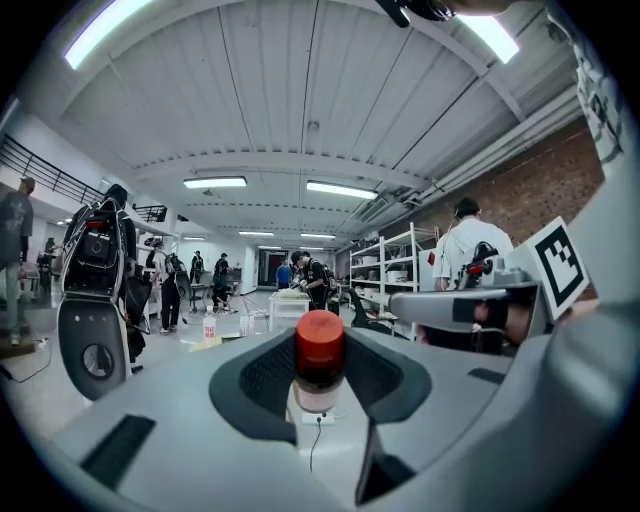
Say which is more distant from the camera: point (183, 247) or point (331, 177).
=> point (183, 247)
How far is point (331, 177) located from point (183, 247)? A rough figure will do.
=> 19ft
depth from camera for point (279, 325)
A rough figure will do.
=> 10ft
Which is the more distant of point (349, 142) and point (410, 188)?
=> point (410, 188)
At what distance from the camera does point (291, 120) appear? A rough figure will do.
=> 5ft
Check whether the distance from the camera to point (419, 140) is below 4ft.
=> no
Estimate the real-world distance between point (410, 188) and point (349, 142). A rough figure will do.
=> 5ft
